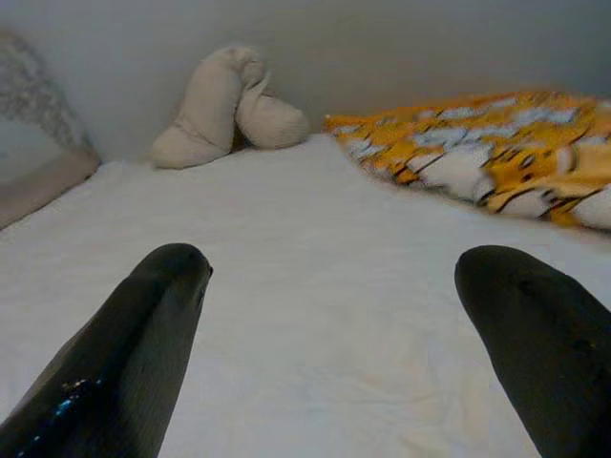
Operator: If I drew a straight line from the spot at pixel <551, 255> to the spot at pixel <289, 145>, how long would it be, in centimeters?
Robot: 78.6 cm
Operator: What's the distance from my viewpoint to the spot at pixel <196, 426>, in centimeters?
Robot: 30.5 cm
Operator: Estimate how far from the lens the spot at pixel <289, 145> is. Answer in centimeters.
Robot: 110.5 cm
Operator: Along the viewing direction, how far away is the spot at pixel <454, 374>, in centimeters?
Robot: 31.4 cm
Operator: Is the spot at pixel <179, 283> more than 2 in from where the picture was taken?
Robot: yep
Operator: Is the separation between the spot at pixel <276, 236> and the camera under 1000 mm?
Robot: yep
